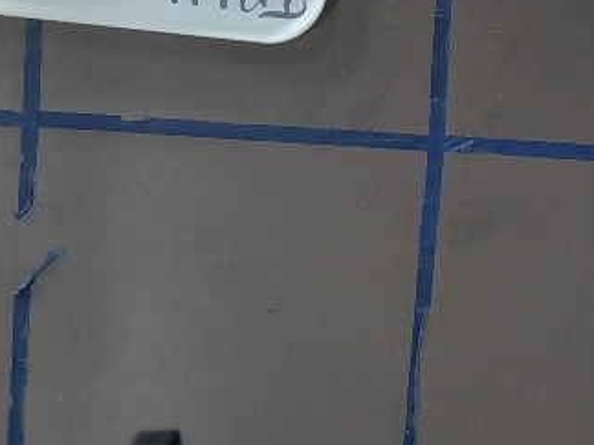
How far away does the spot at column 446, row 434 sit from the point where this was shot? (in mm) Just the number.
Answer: 540
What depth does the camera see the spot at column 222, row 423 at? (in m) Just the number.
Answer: 0.547
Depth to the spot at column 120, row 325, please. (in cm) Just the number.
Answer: 53.9
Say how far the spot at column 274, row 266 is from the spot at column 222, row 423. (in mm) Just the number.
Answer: 103
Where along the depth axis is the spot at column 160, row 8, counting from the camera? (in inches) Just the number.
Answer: 20.0
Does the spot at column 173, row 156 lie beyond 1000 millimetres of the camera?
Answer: no
